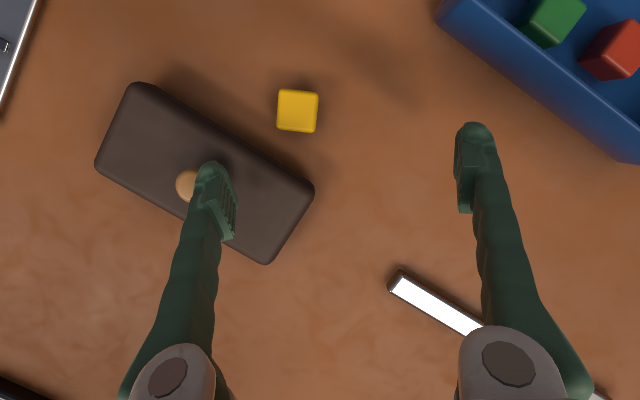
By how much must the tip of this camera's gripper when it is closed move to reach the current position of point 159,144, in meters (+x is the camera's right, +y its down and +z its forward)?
(-0.114, -0.017, 0.023)

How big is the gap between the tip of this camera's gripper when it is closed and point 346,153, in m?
0.055

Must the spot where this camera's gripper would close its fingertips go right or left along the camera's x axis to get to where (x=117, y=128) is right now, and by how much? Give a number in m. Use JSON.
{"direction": "left", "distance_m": 0.139}

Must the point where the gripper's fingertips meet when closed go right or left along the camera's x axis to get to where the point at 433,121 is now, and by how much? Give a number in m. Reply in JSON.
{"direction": "right", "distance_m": 0.072}

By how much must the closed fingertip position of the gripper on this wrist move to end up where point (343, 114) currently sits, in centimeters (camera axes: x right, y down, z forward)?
(0.7, -4.3, 4.5)

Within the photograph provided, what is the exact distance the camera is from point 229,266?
0.822 ft

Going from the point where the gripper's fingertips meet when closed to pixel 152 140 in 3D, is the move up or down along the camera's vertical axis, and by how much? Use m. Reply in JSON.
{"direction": "up", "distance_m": 0.020}

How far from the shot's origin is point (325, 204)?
0.778 ft

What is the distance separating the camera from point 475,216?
0.393 feet

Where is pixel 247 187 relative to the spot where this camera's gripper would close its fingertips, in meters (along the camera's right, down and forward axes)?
(-0.059, 0.010, 0.030)

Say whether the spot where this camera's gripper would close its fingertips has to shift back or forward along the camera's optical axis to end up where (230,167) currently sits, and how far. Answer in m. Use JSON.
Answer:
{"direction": "forward", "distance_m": 0.027}

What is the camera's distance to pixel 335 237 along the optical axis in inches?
9.61

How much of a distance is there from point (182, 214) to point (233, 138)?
0.207 ft

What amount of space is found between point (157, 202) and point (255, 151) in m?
0.075

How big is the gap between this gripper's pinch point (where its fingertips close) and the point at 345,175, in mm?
57

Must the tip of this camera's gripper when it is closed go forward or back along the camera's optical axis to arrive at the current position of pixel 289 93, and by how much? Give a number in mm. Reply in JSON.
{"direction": "forward", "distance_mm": 21}

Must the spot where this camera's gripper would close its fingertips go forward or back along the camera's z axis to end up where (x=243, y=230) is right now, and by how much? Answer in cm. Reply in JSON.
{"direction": "forward", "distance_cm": 3.8}

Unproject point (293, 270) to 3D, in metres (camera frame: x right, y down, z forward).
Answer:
(-0.022, 0.058, 0.251)

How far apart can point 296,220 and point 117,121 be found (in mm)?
131

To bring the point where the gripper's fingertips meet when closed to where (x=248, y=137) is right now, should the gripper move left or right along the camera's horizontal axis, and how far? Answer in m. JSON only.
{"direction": "left", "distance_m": 0.062}
